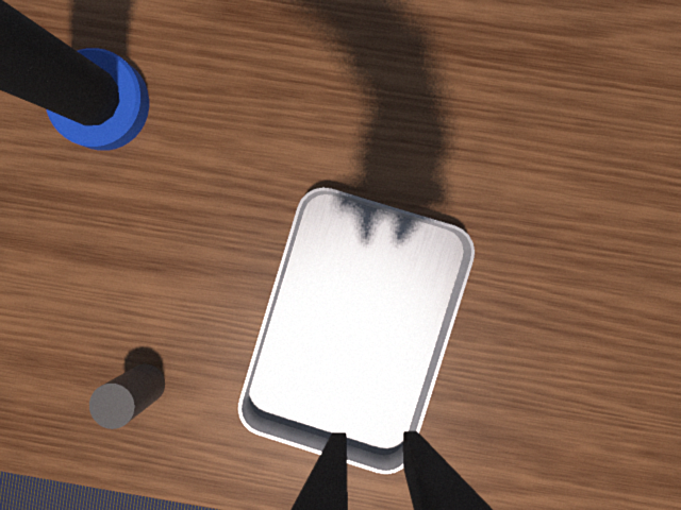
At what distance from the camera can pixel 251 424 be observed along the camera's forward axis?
1.291 ft

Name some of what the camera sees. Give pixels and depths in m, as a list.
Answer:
- tray [355, 327]: 0.411 m
- cylinder [127, 396]: 0.364 m

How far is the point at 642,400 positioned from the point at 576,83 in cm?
30.0

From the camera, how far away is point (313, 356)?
414mm

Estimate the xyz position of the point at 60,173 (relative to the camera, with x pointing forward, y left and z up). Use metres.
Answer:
(0.421, 0.270, 0.078)

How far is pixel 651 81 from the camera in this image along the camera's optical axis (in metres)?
0.399

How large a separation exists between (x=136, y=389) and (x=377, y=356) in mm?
213

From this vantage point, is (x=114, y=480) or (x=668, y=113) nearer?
(x=668, y=113)

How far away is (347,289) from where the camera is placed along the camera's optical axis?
0.411 m

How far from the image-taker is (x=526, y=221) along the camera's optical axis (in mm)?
407

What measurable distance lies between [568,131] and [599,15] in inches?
4.27

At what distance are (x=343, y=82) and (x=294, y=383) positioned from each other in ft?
0.943

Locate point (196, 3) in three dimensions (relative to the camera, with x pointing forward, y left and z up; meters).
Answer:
(0.412, 0.136, 0.237)

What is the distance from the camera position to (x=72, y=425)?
16.79 inches

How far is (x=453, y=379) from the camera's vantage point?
41.3 centimetres

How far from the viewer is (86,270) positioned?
422mm
